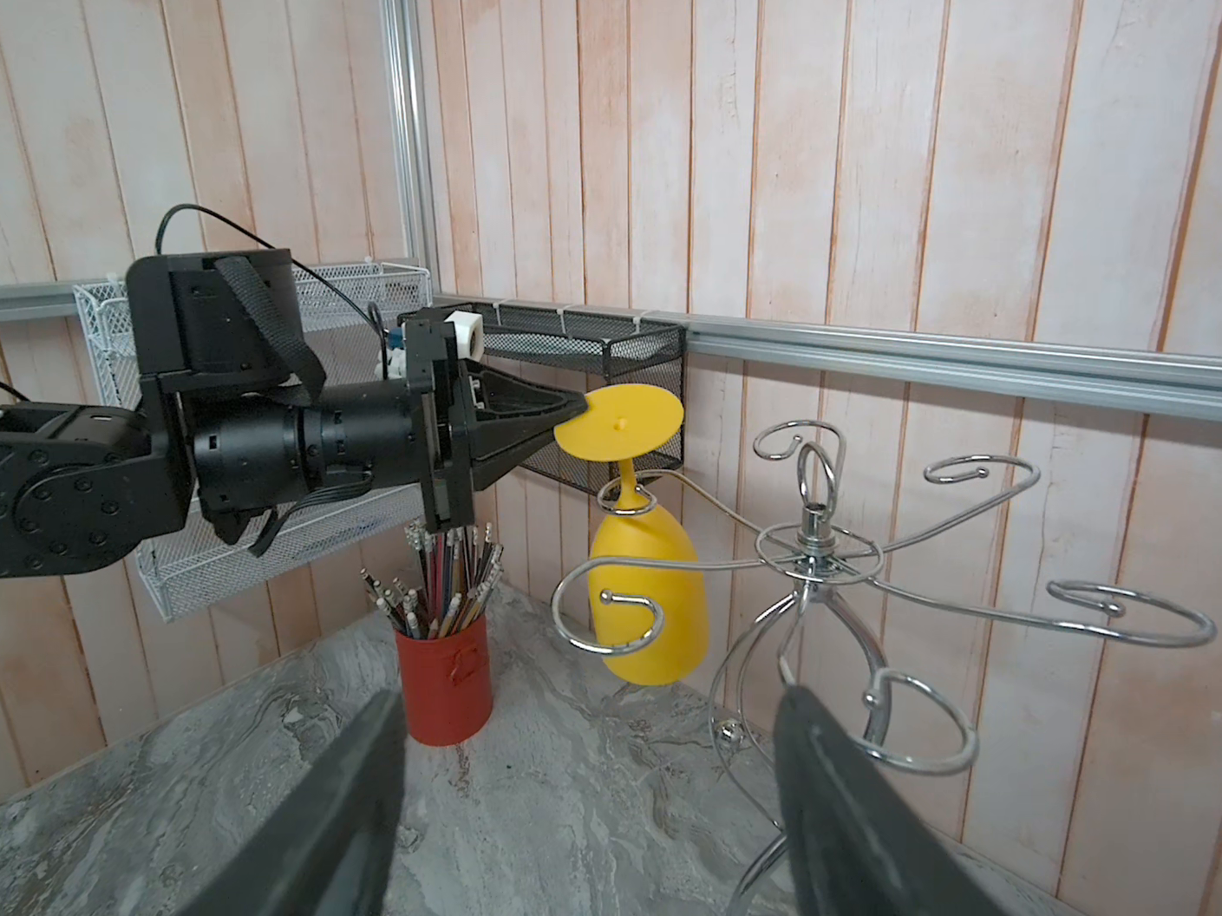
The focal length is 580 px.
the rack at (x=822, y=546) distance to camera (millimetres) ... 265
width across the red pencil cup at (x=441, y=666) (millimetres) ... 85
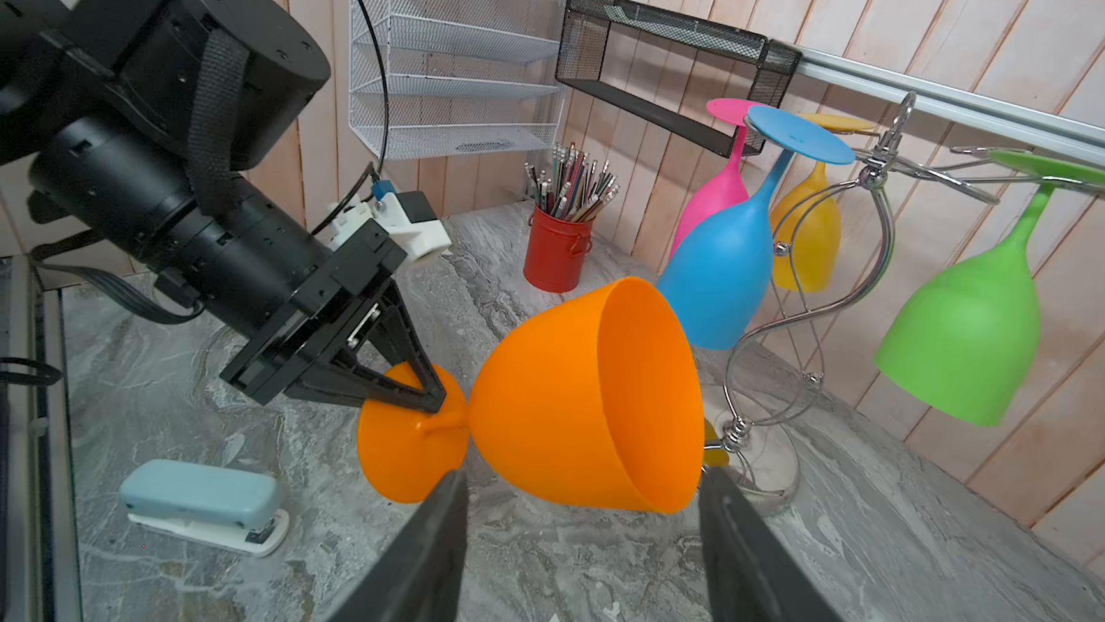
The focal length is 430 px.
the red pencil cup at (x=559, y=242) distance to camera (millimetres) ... 617
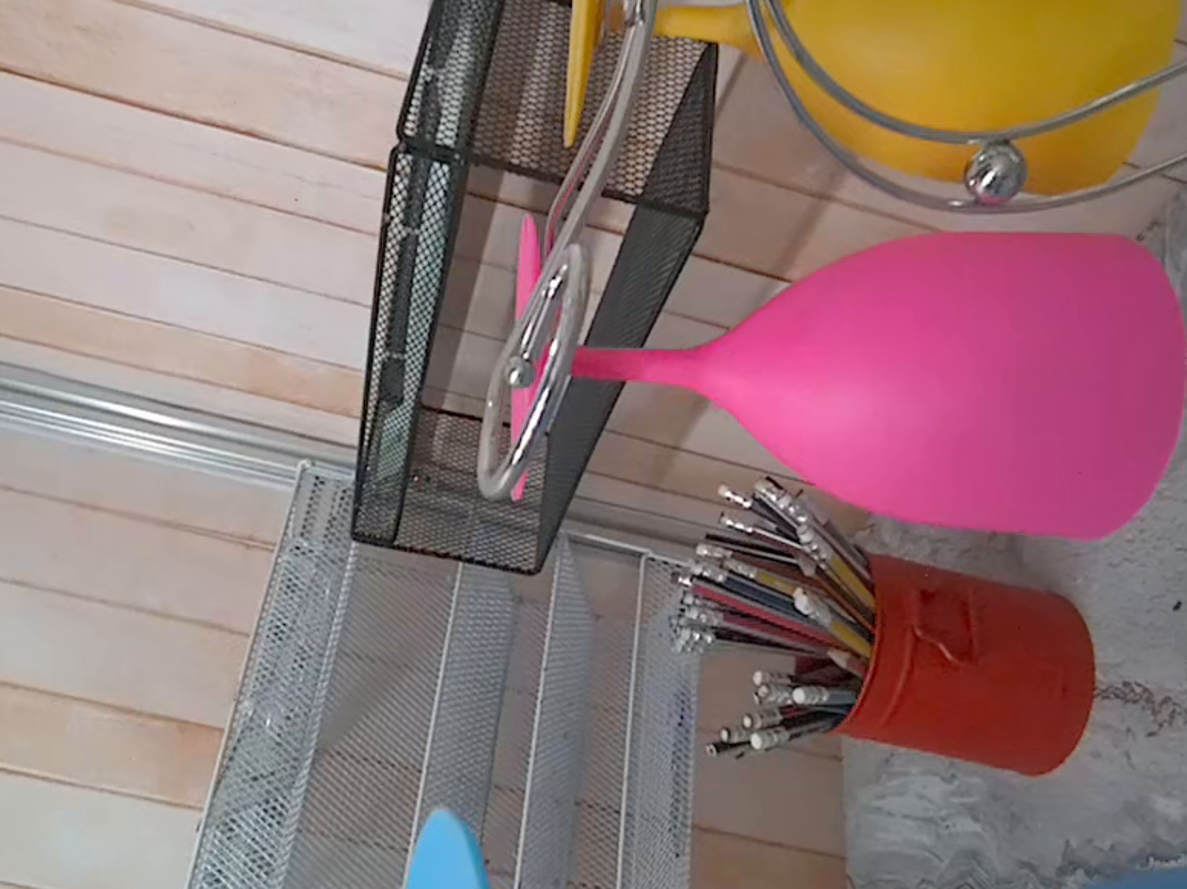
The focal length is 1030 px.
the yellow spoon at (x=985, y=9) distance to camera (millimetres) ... 290
